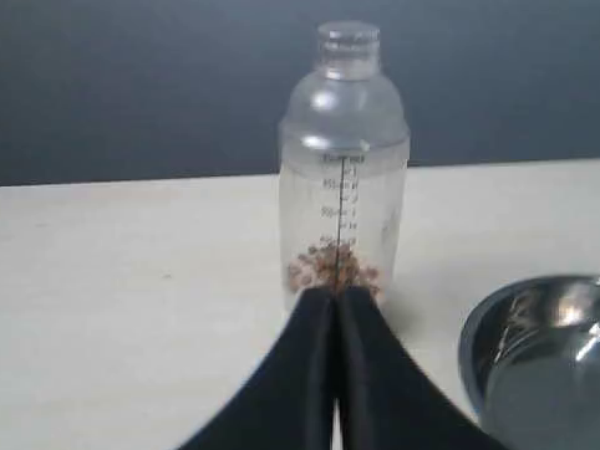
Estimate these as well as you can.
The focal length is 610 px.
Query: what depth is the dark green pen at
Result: Not in the image.
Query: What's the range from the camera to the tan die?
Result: No tan die visible.
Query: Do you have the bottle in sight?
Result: Yes.
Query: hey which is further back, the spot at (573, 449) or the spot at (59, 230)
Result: The spot at (59, 230).
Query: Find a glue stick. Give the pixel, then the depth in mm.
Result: Can't see any glue stick.
